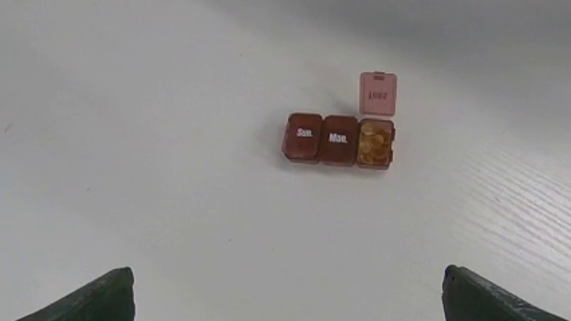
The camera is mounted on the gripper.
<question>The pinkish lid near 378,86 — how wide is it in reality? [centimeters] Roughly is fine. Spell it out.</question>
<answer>Three centimetres.</answer>
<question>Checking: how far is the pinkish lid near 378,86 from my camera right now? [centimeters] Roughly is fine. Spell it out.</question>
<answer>Thirty-nine centimetres.</answer>
